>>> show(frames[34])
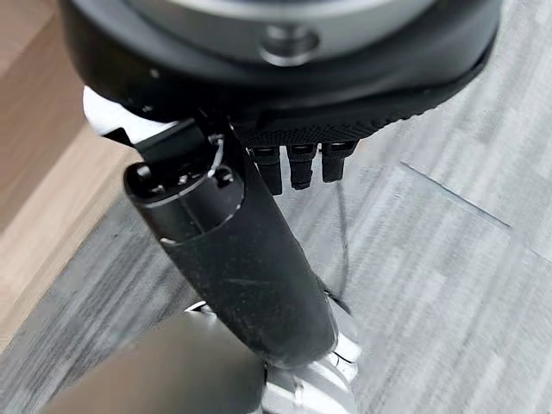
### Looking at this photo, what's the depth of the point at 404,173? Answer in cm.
about 63.7 cm

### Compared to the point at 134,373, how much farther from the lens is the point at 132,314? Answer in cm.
about 46.0 cm

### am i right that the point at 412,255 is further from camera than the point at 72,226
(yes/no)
yes

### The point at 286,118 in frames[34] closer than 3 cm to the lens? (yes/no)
no

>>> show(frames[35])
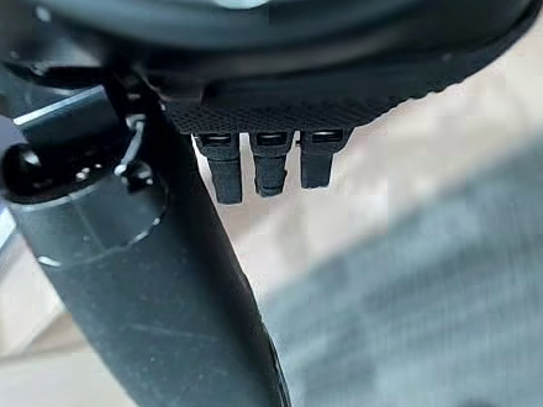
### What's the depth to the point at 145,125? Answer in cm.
about 5.9 cm

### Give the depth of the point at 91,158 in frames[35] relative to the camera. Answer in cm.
about 5.8 cm

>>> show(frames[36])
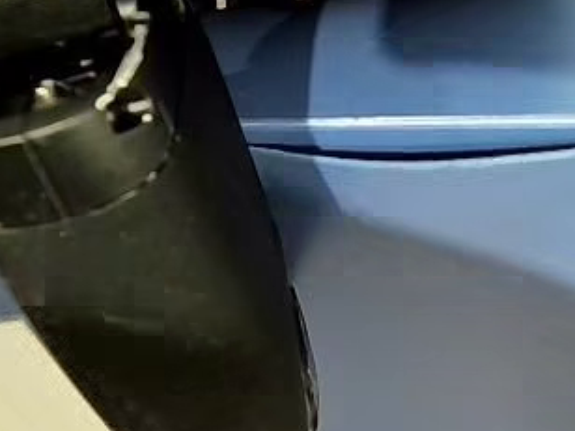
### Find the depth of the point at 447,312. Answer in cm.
about 12.5 cm

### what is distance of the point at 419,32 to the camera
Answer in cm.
about 9.2 cm

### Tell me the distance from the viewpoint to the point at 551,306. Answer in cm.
about 12.3 cm

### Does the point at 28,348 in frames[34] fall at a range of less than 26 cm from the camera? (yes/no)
no

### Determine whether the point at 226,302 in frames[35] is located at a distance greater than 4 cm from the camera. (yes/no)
yes

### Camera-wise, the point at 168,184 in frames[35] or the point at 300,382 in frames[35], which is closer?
the point at 168,184 in frames[35]

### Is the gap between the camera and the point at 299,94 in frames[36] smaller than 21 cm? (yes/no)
yes

